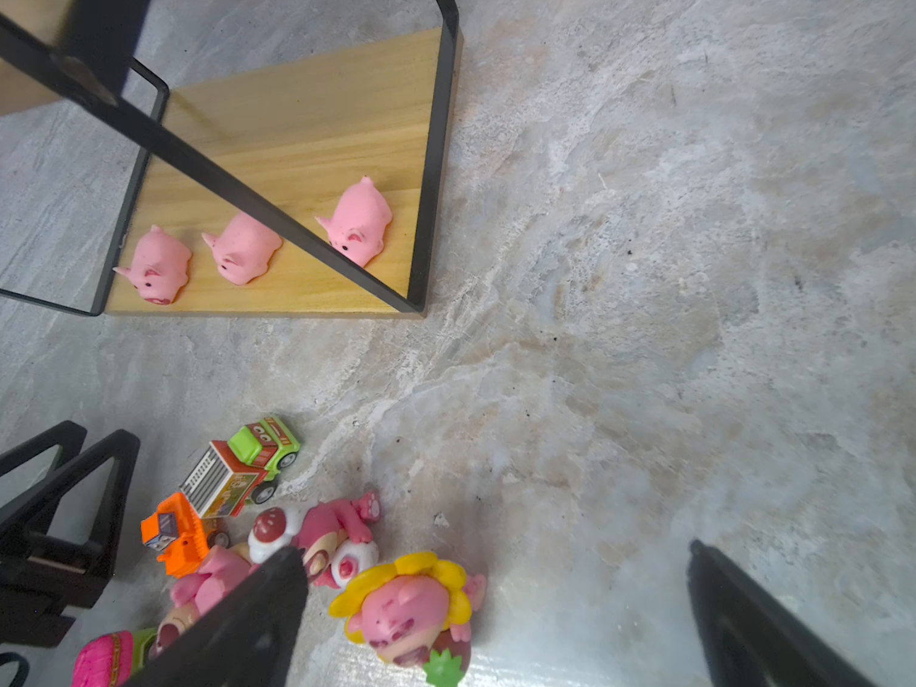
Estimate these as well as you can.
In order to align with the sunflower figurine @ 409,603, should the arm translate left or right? Left.
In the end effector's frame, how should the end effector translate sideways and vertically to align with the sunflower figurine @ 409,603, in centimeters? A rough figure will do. Left by 3 cm, down by 7 cm.
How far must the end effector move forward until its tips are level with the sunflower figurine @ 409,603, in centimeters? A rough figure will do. 4 cm.
